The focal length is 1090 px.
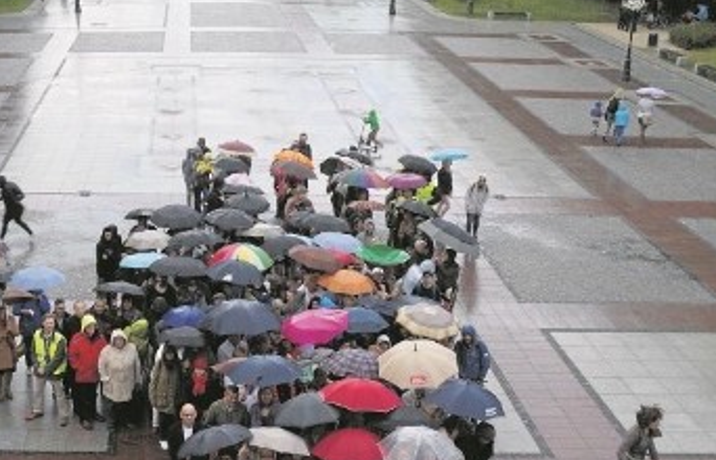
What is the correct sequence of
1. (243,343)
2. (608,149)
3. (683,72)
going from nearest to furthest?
(243,343)
(608,149)
(683,72)

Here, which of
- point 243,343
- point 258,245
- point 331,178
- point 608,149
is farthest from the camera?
point 608,149

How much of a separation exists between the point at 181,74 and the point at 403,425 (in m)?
26.2

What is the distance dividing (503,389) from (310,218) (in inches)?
151

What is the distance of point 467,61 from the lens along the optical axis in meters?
40.3

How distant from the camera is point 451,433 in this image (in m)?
11.7

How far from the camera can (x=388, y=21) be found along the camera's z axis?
4931cm

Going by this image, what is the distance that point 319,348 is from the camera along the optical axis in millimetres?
12978

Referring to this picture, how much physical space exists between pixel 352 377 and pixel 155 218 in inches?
238

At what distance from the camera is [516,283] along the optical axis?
19.3 metres

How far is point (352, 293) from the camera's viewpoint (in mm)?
14264

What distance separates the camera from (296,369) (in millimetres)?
11608

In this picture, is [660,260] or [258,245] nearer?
[258,245]

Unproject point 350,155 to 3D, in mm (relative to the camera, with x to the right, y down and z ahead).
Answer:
(-148, -1426, 20887)

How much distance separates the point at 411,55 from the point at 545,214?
1910 cm

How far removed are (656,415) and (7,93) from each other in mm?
25665

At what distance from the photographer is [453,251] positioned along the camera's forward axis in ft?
53.9

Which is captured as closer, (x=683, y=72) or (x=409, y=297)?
(x=409, y=297)

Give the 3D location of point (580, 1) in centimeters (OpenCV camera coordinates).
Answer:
(1161, -1203, 5804)

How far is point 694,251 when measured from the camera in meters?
21.3

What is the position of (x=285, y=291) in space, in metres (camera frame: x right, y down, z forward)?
(-0.96, 0.81, 14.33)

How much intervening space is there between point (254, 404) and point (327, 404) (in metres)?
0.97
